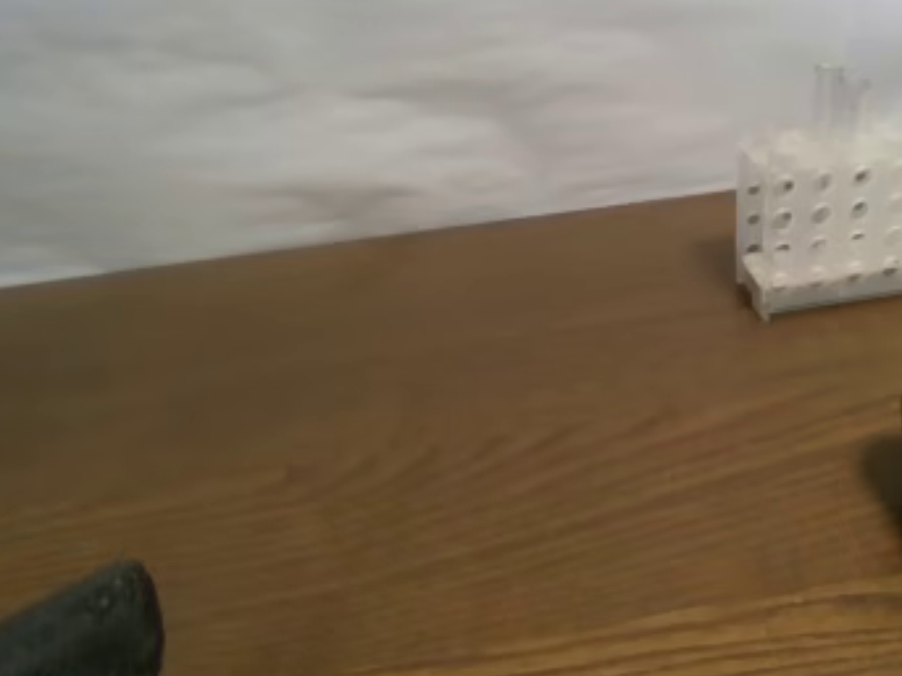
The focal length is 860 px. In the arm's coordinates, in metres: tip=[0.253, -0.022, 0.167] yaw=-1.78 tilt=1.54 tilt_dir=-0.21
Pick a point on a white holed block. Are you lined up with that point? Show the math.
White holed block: pixel (898, 209)
Going straight down, the gripper lands: below the image
Gap right in the image: about 0.154 m
Gap up in the image: about 0.393 m
Image right, in the arm's axes = (cos(yaw), sin(yaw)) = (cos(-1.78), sin(-1.78)) = (-0.208, -0.978)
Image up, in the arm's axes = (-sin(yaw), cos(yaw)) = (0.978, -0.208)
Move = gap right * image right + gap up * image up = 0.154 * (-0.208, -0.978) + 0.393 * (0.978, -0.208) = (0.352, -0.232) m
New position = tip + move = (0.253, -0.022) + (0.352, -0.232) = (0.605, -0.254) m
Length of the move = sqrt(0.352^2 + (-0.232)^2) = 0.422 m
Lined up (within 0.02 m)? 0.422 >= 0.02, so no
